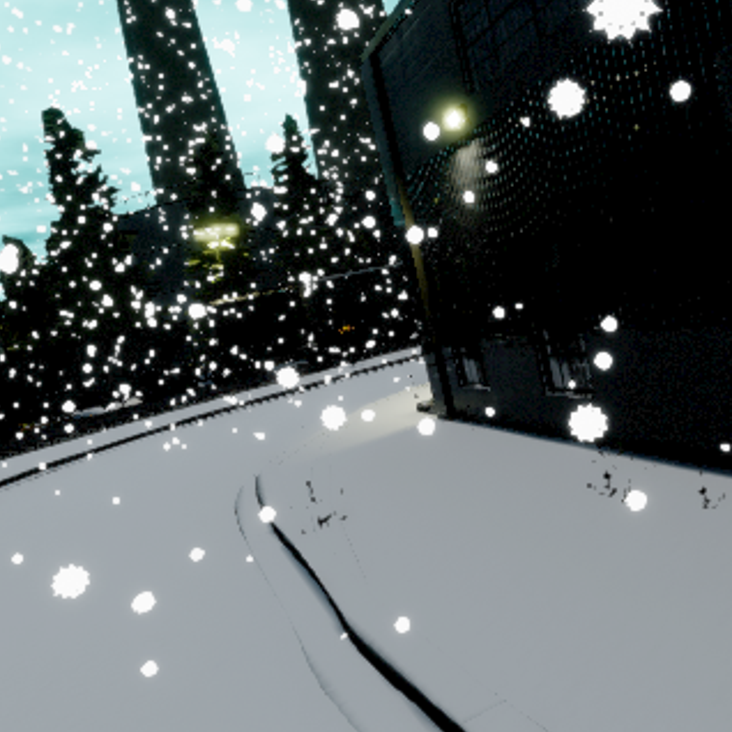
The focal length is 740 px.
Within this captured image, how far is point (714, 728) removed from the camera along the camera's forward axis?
12.5ft

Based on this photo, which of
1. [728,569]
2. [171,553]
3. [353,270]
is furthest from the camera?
[353,270]

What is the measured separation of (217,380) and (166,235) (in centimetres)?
1474

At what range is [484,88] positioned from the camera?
37.1 feet

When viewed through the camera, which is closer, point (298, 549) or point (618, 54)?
point (618, 54)

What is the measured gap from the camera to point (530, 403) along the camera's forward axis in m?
12.3

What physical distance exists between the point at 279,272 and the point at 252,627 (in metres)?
50.0

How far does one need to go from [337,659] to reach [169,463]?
15494mm

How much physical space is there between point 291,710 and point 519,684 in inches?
78.8

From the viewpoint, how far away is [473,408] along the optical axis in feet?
48.2

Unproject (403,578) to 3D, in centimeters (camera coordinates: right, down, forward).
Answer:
(42, 210, 730)

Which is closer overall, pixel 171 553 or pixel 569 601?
pixel 569 601

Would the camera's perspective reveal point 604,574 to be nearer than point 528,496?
Yes

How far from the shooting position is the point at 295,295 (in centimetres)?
4904

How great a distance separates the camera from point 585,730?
414 centimetres

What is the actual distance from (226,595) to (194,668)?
185 cm

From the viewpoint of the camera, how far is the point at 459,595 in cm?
657

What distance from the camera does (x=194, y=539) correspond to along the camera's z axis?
12.0m

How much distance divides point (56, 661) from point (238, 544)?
3.16m

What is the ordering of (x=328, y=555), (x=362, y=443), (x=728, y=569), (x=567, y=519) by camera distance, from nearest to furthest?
(x=728, y=569), (x=567, y=519), (x=328, y=555), (x=362, y=443)

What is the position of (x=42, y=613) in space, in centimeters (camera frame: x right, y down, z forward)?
(-404, 318, 1021)

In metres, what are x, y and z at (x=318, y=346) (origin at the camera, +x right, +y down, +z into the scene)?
(-2.34, -1.09, 42.38)

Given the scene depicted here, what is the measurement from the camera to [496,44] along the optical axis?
10.9 m
